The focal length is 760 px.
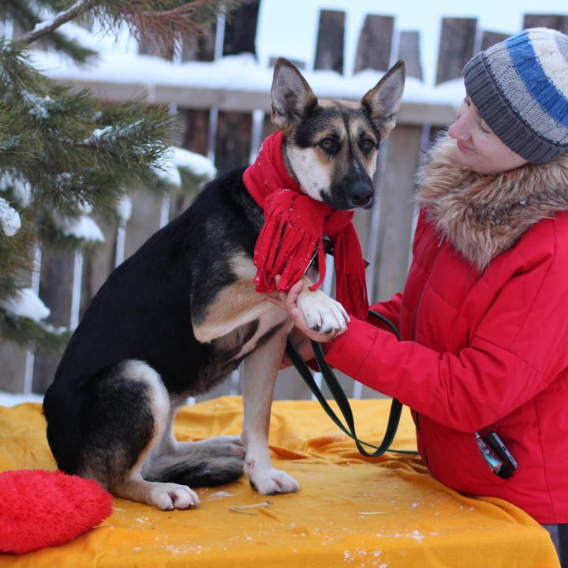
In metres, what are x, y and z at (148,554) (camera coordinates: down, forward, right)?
(0.72, 2.03, -0.36)

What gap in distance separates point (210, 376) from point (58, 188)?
1.01 m

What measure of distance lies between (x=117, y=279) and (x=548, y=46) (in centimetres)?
161

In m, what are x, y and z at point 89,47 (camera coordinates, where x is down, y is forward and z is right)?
(-1.31, 4.22, -1.08)

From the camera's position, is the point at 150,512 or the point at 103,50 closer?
the point at 150,512

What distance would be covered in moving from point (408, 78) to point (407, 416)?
7.58 ft

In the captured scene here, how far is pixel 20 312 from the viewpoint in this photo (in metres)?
3.66

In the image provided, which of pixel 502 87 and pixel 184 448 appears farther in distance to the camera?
pixel 184 448

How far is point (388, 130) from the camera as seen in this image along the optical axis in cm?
288

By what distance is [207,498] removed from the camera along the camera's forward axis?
2.61m

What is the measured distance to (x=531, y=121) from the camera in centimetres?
221

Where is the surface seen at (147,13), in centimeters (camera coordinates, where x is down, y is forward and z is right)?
(-108, 304, -55)

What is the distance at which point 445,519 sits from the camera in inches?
91.2

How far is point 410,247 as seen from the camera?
16.2 feet

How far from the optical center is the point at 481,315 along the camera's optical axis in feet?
7.79

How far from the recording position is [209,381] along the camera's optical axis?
274cm

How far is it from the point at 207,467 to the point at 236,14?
10.3 feet

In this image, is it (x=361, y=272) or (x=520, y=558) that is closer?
(x=520, y=558)

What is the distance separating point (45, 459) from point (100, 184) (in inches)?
43.7

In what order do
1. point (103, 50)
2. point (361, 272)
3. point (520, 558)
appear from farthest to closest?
point (103, 50), point (361, 272), point (520, 558)

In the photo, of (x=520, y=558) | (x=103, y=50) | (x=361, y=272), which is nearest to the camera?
(x=520, y=558)

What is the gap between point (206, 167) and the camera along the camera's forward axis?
4281 millimetres

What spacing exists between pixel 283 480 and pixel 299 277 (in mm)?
774
